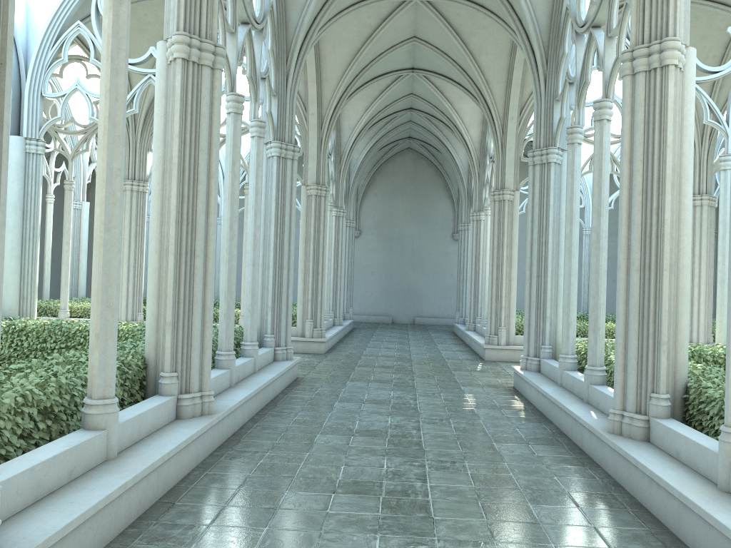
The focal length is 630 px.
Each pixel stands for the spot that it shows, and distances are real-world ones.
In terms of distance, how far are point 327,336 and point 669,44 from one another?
1140 cm

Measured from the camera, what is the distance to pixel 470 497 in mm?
5163

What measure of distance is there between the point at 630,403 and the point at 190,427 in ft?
13.4

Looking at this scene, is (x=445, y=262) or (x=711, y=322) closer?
(x=711, y=322)

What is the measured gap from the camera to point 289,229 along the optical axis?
10.9 metres

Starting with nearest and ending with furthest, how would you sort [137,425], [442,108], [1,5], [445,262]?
[1,5] → [137,425] → [442,108] → [445,262]

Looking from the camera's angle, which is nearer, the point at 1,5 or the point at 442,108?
the point at 1,5

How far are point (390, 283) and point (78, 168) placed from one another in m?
13.4

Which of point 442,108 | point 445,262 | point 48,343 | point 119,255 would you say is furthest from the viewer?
point 445,262

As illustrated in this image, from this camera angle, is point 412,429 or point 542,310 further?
point 542,310

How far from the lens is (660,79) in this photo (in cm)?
588

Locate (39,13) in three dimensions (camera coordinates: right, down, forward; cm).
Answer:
(-616, -492, 1197)

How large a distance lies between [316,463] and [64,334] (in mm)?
6074

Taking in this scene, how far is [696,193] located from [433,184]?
555 inches

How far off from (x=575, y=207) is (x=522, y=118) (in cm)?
667

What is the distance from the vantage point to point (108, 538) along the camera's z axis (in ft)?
13.3

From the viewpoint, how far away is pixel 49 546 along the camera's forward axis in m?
3.27

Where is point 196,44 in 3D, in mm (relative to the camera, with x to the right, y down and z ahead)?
(-1642, -2232, 6155)

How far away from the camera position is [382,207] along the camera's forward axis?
28.2 m

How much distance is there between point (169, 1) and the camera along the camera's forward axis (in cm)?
621

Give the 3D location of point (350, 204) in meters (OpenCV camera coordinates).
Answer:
(-0.57, -2.58, 23.51)

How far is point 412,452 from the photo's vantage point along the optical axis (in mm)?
6515

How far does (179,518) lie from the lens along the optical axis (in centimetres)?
451
